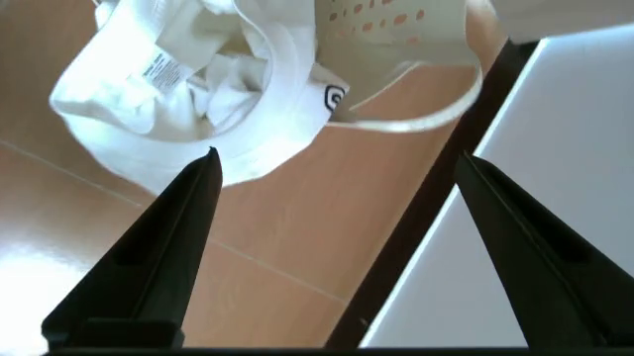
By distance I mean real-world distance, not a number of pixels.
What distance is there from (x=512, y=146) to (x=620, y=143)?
17.6cm

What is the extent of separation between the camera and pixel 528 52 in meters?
0.762

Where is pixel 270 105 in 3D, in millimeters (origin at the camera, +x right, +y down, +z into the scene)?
(-31, -53, 232)

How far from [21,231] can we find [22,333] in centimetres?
16.5

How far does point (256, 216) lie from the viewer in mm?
607

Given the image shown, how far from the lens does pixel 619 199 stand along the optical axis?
0.479 meters

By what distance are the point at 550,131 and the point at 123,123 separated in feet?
2.370

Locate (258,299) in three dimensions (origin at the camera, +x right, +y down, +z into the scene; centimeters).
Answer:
(-11.2, 24.1, 63.7)

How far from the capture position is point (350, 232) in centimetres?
69.2

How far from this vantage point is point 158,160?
258 millimetres

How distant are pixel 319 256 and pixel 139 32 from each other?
542mm

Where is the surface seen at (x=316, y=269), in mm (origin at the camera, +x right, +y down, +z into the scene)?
(5, 192, 676)

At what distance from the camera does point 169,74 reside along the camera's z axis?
23.7 cm

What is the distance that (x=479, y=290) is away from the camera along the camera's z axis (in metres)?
0.574

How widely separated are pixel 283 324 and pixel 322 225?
0.736 feet

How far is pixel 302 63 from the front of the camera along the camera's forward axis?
0.759 feet

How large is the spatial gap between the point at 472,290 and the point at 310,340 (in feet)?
1.162

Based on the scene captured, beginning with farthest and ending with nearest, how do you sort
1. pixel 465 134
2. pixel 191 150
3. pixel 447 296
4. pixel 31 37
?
pixel 465 134 > pixel 447 296 > pixel 31 37 > pixel 191 150

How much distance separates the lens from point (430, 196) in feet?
2.416

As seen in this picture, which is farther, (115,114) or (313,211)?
(313,211)

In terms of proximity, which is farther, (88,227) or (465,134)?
(465,134)

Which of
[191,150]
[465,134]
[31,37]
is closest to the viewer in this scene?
[191,150]
